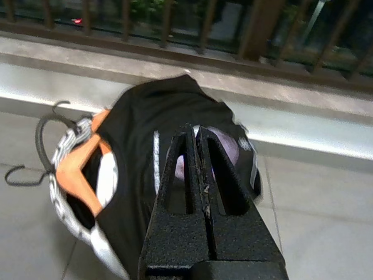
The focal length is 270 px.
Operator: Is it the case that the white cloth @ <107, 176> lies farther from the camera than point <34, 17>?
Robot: No.
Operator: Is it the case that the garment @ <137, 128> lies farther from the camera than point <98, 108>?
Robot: No.
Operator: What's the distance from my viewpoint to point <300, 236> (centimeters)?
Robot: Around 84.7 centimetres.
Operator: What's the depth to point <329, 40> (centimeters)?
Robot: Around 82.0 centimetres.
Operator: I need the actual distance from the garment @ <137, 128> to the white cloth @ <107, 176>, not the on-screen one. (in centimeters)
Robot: Around 11.5 centimetres.
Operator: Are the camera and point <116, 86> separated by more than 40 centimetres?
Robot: Yes.
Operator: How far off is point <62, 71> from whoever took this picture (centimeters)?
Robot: Around 84.8 centimetres.
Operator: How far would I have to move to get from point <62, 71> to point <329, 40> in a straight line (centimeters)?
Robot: Around 82.4 centimetres.
